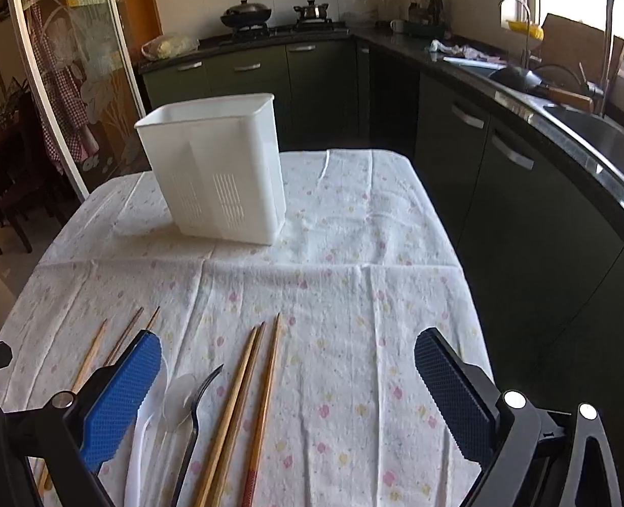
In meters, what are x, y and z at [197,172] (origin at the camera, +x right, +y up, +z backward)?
(-0.115, 0.083, -0.295)

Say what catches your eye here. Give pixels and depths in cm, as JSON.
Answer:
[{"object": "fork", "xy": [194, 420], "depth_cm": 21.1}]

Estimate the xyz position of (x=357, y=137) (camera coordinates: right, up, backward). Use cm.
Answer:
(31.1, 76.1, -195.6)

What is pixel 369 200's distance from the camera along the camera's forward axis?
405 mm

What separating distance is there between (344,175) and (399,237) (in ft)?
0.486

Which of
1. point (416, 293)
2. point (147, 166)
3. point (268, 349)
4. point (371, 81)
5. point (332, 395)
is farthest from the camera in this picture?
point (147, 166)

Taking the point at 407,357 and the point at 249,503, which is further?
the point at 407,357

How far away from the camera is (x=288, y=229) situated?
374 millimetres

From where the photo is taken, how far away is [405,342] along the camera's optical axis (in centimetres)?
25.8

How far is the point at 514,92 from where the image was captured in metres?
0.548

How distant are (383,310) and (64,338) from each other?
1.156 feet

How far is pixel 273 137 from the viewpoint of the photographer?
0.290 meters

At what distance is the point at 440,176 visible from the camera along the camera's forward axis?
2.877 ft

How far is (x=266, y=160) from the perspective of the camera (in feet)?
0.932

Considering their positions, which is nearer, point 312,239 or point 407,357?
point 407,357

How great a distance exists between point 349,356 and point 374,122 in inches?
59.14

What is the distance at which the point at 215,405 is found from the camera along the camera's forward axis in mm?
225

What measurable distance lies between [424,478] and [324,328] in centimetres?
15.8
